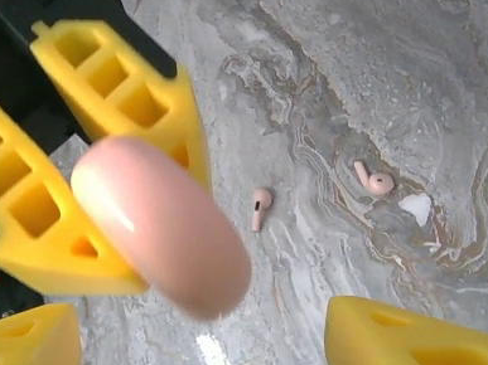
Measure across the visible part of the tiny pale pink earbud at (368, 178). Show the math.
Actual size ~ 2.8 cm
Endpoints: (355, 172), (392, 190)
Apparent size = sqrt((392 - 355)**2 + (190 - 172)**2) = 41 px
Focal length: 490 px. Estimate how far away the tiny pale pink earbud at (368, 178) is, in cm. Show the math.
Depth = focal length * actual size / apparent size = 490 * 2.8 / 41 = 33.5 cm
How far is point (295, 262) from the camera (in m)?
0.349
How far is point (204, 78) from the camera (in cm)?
47.6
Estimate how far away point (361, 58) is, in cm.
38.9
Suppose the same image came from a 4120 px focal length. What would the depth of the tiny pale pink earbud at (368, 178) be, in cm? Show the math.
Depth = focal length * actual size / apparent size = 4120 * 2.8 / 41 = 281.4 cm
